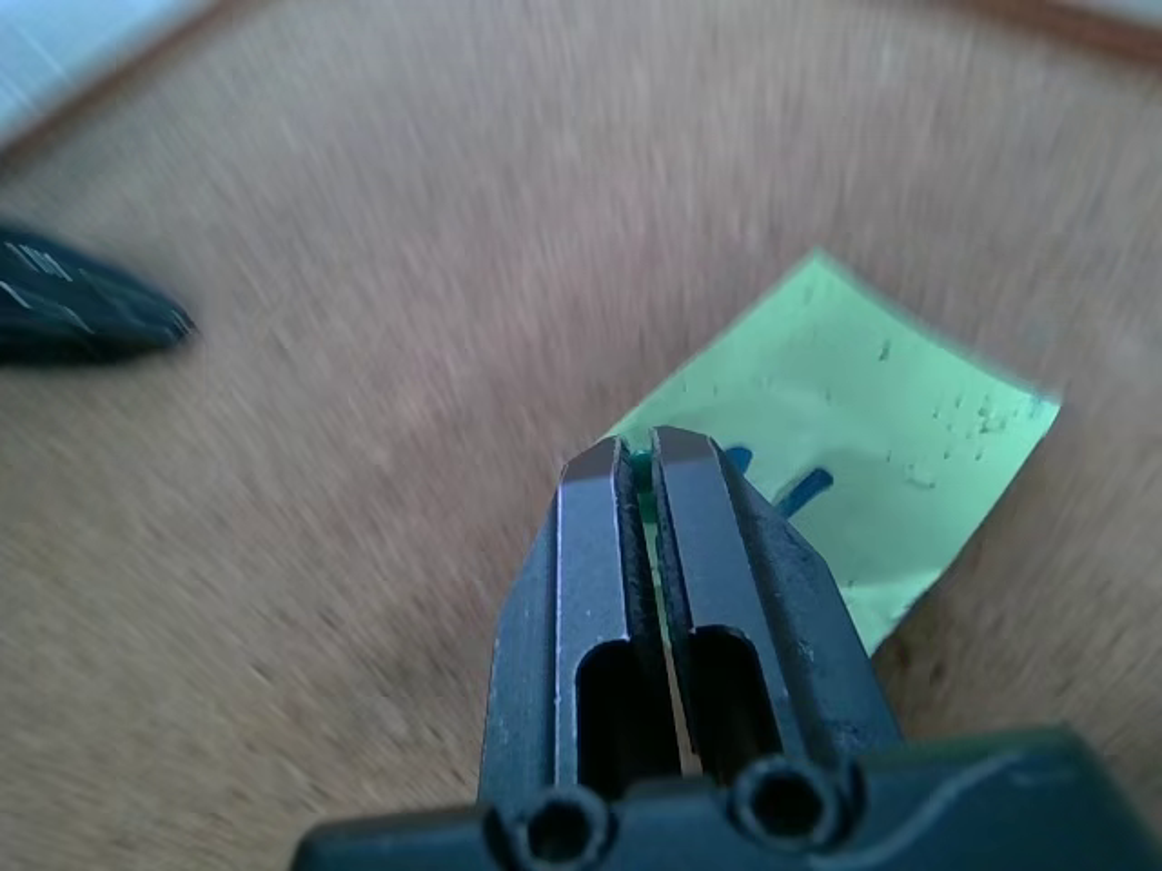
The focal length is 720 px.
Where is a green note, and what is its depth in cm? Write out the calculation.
Location: (825, 380)
Opposite edges: (730, 327), (972, 533)
Apparent size = √((972 - 730)² + (533 - 327)²) = 318 px
Physical size ≈ 5.8 cm
Depth = focal length × physical size / apparent size = 720 × 5.8 / 318 = 13.1 cm
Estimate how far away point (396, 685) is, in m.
0.126
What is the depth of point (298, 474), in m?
0.150
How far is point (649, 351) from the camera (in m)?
0.151
